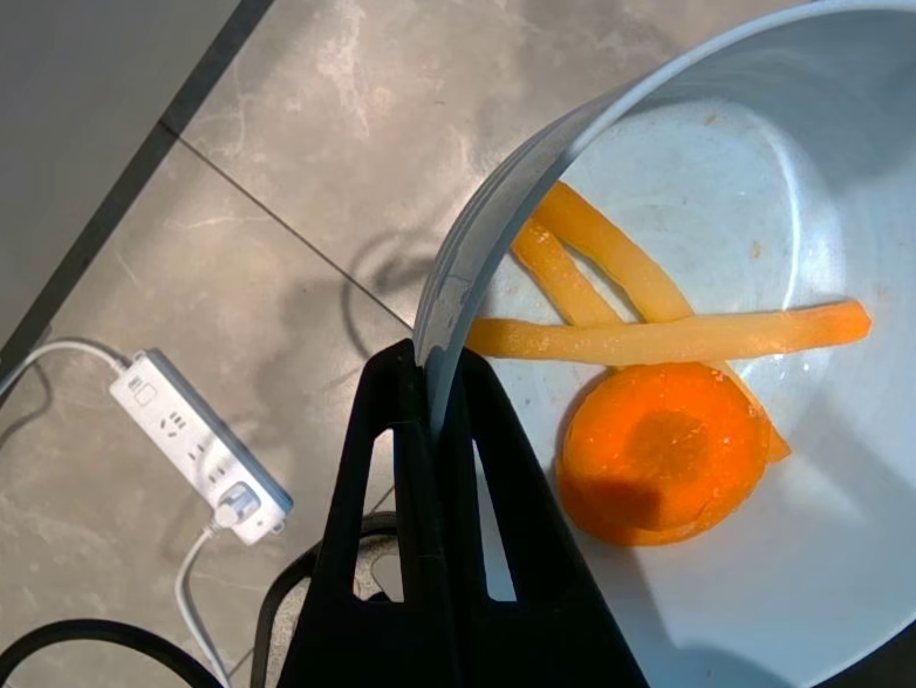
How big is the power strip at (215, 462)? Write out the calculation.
Actual size ~ 21.6 cm
Opposite edges: (129, 365), (276, 530)
Apparent size = sqrt((276 - 129)**2 + (530 - 365)**2) = 221 px
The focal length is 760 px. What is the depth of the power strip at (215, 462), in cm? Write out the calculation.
Distance from the camera = focal length * actual size / apparent size = 760 * 21.6 / 221 = 74.3 cm
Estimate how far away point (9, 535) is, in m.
0.83
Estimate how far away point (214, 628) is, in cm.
82.2
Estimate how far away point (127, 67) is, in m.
0.53
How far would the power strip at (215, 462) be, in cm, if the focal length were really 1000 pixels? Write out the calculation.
Distance from the camera = focal length * actual size / apparent size = 1000 * 21.6 / 221 = 97.7 cm
